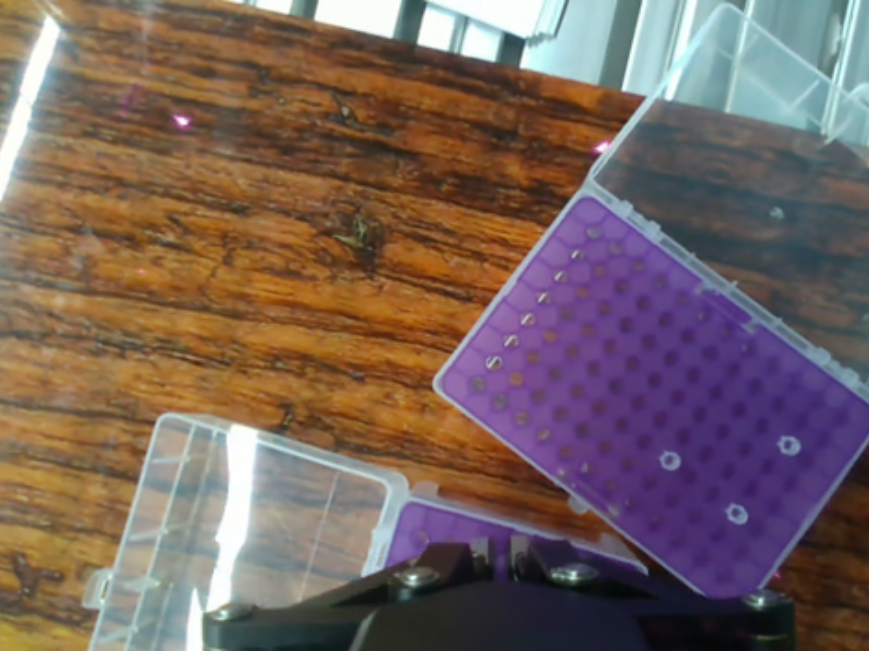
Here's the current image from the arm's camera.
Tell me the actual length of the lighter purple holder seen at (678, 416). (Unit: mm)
122 mm
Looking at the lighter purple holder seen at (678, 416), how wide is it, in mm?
79 mm
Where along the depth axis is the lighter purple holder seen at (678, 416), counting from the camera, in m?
0.265 m
